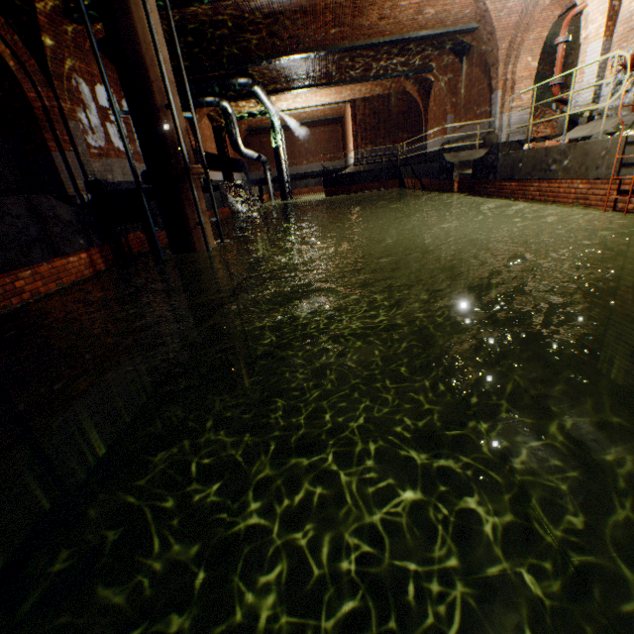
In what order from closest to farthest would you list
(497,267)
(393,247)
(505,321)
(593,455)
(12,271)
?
1. (12,271)
2. (593,455)
3. (505,321)
4. (497,267)
5. (393,247)

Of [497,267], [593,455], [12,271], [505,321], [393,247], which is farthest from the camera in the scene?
[393,247]

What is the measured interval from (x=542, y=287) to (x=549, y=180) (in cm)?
248

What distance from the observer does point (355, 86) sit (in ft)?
62.6

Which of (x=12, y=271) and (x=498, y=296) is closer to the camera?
(x=12, y=271)

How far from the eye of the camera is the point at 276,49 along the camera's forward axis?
1165 cm

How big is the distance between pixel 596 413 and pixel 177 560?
7.63m

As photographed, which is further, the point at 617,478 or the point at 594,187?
the point at 594,187

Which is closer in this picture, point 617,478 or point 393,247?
point 617,478

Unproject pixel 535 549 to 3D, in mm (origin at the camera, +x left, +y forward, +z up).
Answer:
(-3098, 4496, -3295)

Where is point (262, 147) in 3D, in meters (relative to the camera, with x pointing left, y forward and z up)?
(5.34, 30.81, 16.51)

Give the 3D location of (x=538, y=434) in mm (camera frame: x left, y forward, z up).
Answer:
(-4234, 6062, -2245)

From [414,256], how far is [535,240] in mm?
9794

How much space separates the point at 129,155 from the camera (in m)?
6.15

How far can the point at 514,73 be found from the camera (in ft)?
38.1

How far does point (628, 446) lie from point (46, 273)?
9950mm

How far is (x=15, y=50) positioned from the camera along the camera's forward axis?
738 cm

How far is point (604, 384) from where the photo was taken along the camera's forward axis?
6.07 metres

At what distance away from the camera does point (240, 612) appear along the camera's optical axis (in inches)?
168

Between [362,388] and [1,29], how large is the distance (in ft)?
39.0

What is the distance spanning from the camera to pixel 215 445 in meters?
6.88

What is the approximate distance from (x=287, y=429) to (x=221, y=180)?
19467 mm

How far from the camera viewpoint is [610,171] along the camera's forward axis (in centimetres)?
561
